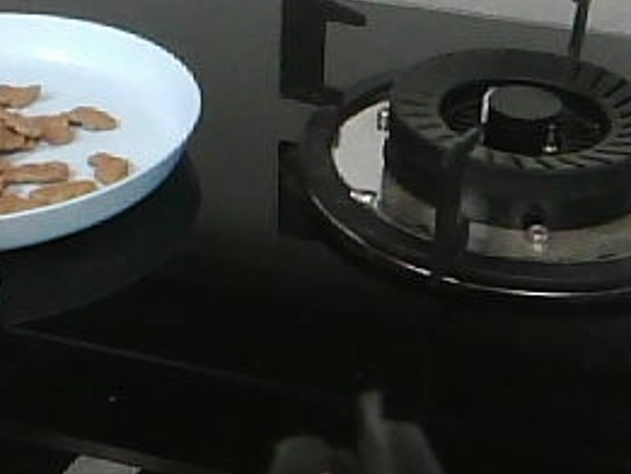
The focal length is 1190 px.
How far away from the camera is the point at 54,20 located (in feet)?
1.81

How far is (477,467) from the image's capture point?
34.7 centimetres

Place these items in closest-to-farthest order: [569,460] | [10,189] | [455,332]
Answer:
[569,460], [455,332], [10,189]

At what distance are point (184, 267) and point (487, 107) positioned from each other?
146mm

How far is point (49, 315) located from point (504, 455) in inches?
6.13

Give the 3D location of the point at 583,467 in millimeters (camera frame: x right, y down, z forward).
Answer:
(78, 67, 349)

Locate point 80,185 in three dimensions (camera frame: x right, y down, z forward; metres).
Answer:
(-0.090, -0.020, 0.458)

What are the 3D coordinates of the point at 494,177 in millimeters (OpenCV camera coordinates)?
(66, -22, 435)

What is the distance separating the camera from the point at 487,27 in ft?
2.10

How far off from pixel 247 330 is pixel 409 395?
6.0 centimetres

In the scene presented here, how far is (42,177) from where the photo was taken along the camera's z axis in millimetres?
459

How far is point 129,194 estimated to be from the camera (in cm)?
43.6

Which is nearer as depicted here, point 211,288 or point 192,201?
point 211,288

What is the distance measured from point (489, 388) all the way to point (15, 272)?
6.63 inches

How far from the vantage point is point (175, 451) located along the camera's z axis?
1.144 ft

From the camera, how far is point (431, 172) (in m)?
0.45

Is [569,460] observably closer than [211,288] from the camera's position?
Yes

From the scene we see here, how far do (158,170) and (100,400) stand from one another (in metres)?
0.11

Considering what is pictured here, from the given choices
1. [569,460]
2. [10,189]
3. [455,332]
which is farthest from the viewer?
[10,189]

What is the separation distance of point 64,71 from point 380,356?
0.770 feet

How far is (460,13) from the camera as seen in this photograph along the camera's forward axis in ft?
2.16

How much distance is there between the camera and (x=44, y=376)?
0.37m

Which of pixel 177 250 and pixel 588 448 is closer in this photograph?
pixel 588 448
